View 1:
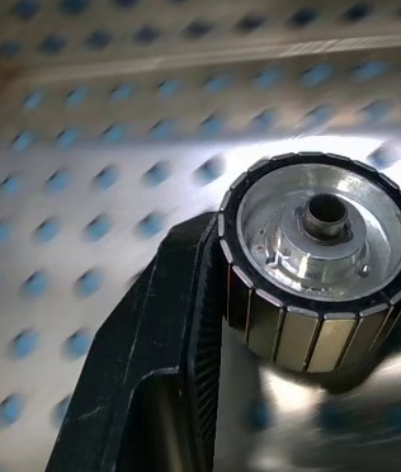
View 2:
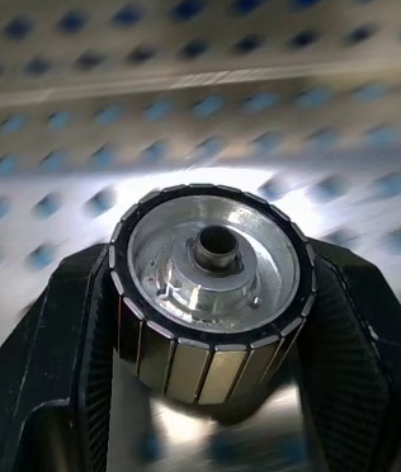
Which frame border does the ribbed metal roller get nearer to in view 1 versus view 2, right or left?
right
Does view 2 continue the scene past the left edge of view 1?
no
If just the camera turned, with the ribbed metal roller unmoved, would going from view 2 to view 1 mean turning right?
no
